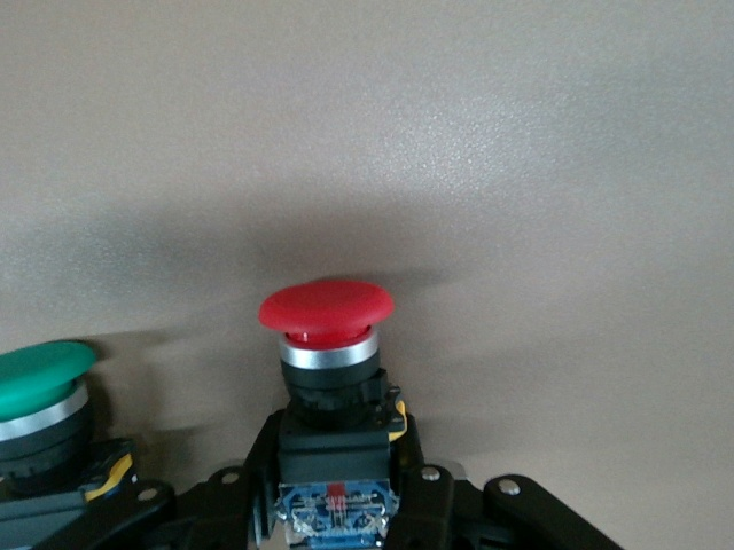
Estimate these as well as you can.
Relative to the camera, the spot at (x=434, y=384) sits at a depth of 15.6 cm.
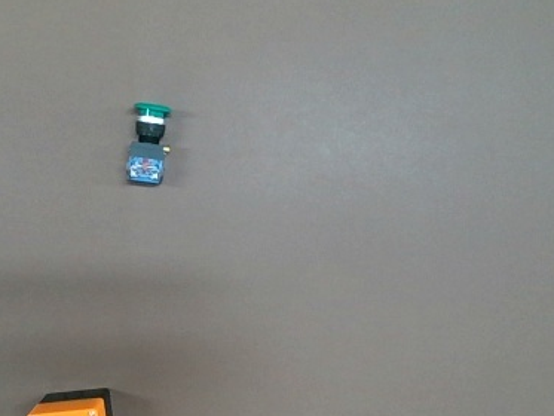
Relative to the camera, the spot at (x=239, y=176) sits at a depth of 60.2 cm.
